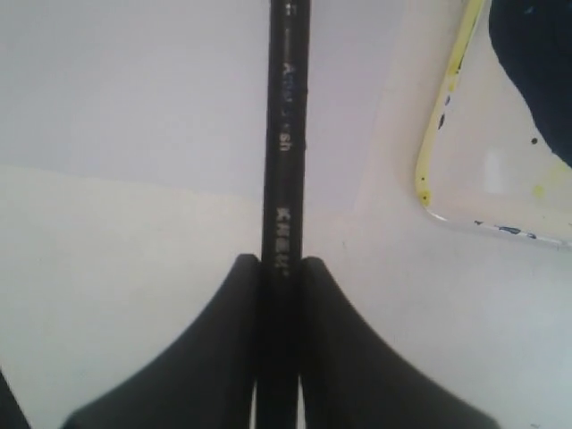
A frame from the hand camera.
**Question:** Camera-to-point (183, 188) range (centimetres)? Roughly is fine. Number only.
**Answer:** 24

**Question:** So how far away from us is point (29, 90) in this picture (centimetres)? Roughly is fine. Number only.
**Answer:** 22

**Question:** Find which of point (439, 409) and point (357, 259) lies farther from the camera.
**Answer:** point (357, 259)

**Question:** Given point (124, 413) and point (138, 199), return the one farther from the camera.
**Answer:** point (138, 199)

